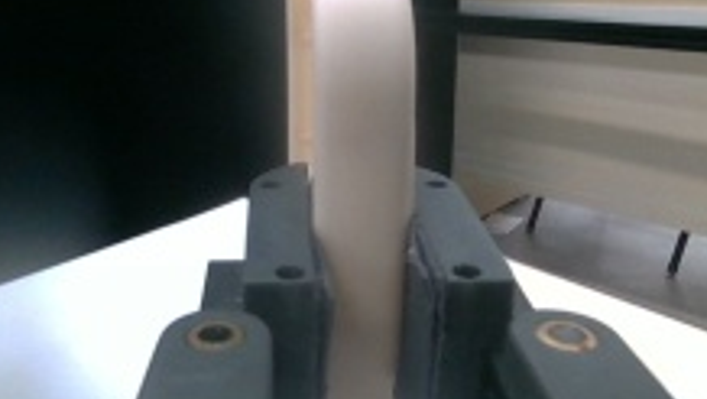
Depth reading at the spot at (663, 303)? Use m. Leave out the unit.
1.68
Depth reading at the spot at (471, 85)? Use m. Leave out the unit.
1.78
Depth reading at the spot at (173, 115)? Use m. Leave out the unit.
1.55
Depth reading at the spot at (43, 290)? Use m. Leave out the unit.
0.57
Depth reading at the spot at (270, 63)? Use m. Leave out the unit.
1.67
